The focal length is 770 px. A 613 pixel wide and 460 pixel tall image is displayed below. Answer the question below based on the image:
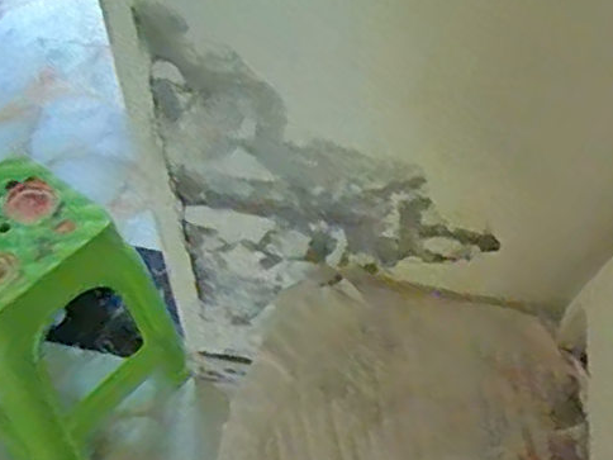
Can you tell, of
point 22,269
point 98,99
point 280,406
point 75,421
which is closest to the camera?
point 280,406

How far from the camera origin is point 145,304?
1388mm

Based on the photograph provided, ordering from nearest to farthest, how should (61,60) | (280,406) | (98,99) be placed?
1. (280,406)
2. (98,99)
3. (61,60)

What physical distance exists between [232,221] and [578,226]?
497mm

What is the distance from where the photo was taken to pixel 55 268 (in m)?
1.190

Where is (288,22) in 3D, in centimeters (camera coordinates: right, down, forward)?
(-2.3, -25.5, 94.6)

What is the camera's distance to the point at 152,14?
90.8 centimetres

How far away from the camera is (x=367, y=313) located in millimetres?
1111

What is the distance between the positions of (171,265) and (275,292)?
19.3 centimetres

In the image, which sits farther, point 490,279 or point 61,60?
point 61,60

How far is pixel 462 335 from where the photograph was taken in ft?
3.463

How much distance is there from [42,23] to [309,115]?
70.43 inches

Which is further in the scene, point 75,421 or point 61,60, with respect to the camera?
point 61,60

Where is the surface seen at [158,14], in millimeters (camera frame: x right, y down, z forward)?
(-174, -255, 905)

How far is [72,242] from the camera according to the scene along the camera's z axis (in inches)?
46.98

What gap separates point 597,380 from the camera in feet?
2.930

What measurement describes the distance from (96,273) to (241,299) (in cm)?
24.5

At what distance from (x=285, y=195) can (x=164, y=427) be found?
2.103 ft

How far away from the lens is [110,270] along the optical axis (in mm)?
1288

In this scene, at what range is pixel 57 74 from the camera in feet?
8.323

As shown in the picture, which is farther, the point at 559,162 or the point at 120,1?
the point at 559,162

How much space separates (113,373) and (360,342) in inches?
24.82

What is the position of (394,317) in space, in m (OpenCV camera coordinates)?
(0.124, 0.123, 1.093)
